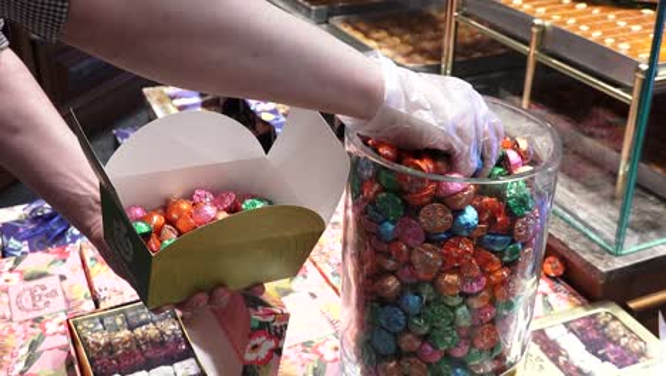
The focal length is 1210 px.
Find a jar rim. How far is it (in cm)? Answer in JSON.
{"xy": [447, 178], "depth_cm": 109.0}
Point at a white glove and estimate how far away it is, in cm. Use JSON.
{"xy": [434, 118], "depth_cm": 112.3}
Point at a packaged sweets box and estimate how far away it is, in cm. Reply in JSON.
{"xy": [222, 170], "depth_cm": 123.4}
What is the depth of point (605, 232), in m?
1.53
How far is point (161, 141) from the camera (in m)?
1.22
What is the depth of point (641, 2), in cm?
171.6
